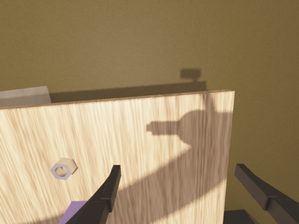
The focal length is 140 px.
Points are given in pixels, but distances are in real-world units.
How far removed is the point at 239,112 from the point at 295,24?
2.047 ft

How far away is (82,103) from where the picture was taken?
0.755ft

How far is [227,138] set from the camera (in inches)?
9.82

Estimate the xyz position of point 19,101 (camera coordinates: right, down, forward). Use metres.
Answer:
(-0.668, -0.056, 0.709)

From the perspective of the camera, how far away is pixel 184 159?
0.258 metres

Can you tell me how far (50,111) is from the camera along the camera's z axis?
22.7 centimetres

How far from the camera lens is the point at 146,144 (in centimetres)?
24.8

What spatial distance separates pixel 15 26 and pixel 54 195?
105.6 centimetres

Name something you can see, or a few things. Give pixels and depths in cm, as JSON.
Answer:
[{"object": "nut", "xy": [62, 172], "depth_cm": 25.1}]

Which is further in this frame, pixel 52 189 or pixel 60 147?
pixel 52 189

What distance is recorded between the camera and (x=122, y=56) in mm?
880

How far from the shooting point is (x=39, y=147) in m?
0.243

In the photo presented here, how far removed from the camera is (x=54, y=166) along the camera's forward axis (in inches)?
9.26

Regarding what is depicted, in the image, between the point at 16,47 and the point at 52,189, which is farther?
the point at 16,47

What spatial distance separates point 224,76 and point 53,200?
1.046 meters

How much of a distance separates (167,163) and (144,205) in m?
0.109

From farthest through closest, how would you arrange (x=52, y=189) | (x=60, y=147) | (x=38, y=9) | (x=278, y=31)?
1. (x=278, y=31)
2. (x=38, y=9)
3. (x=52, y=189)
4. (x=60, y=147)

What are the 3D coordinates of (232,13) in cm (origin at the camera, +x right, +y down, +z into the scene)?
(50.3, -59.5, 83.3)
